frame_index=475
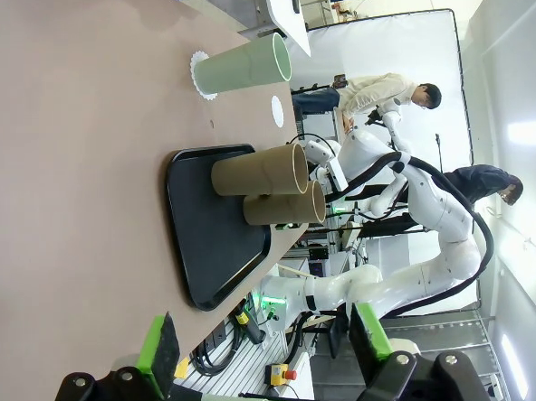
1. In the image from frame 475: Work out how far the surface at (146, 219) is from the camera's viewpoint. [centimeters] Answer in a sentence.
By my estimate, the surface at (146, 219) is 42cm from the camera.
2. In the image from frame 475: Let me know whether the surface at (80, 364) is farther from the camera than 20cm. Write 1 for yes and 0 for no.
1
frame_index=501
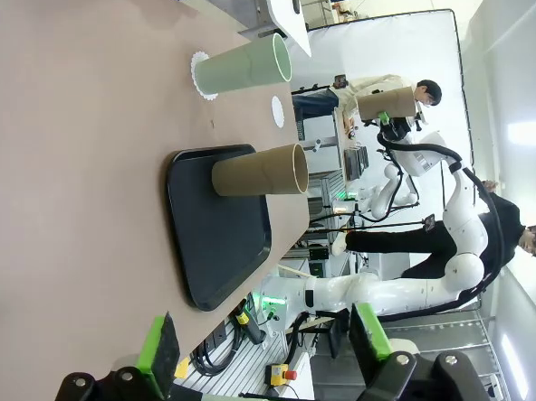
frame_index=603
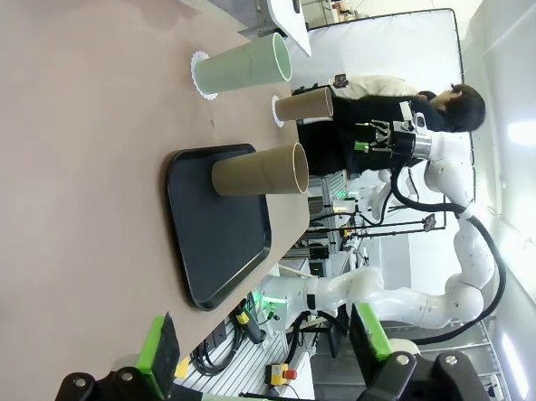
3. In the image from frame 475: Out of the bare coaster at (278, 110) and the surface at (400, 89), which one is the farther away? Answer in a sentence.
Of the bare coaster at (278, 110) and the surface at (400, 89), the one sitting further away is the surface at (400, 89).
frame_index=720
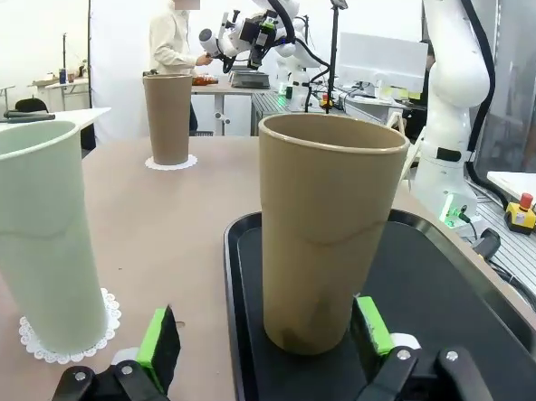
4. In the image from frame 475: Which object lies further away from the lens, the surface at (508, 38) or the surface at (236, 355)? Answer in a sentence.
Between the surface at (508, 38) and the surface at (236, 355), the greater distance from the camera belongs to the surface at (508, 38).
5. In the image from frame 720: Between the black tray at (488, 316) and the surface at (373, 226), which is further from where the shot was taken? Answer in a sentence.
Looking at the surface at (373, 226) and the black tray at (488, 316), the one further back is the black tray at (488, 316).
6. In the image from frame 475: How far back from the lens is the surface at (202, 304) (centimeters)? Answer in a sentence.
Seen from the camera, the surface at (202, 304) lies at a depth of 50cm.
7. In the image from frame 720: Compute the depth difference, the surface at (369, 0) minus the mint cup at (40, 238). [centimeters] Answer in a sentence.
From the viewpoint, the surface at (369, 0) is farther than the mint cup at (40, 238) by approximately 265cm.
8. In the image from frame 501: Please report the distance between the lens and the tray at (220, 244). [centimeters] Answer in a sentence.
The range from the camera to the tray at (220, 244) is 59cm.
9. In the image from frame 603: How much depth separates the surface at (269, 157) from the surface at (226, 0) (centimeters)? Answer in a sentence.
The surface at (226, 0) sits deeper in the scene than the surface at (269, 157), by 216cm.
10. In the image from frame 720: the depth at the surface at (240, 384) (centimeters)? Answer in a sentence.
The depth of the surface at (240, 384) is 18cm.
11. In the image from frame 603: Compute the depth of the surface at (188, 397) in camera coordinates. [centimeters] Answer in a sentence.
The depth at the surface at (188, 397) is 63cm.
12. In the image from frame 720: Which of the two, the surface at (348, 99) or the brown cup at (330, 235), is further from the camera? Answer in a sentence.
From the camera's viewpoint, the farther of the surface at (348, 99) and the brown cup at (330, 235) is the surface at (348, 99).
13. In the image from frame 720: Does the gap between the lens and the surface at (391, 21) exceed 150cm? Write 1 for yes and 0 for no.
1
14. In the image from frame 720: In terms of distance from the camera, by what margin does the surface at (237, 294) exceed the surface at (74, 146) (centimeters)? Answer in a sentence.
Along the optical axis, the surface at (237, 294) is offset behind the surface at (74, 146) by 11cm.
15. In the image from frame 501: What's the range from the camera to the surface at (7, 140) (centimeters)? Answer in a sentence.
In camera coordinates, the surface at (7, 140) has a depth of 24cm.
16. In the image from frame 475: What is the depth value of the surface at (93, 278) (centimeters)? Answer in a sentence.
In camera coordinates, the surface at (93, 278) has a depth of 32cm.
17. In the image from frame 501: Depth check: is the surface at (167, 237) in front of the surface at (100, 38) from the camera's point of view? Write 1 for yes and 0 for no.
0
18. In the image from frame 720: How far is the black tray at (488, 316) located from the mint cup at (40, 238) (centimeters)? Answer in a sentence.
A straight line from the black tray at (488, 316) to the mint cup at (40, 238) would be 37cm long.
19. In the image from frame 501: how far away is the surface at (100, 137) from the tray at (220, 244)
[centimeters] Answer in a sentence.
The actual distance between the tray at (220, 244) and the surface at (100, 137) is close to 30cm.
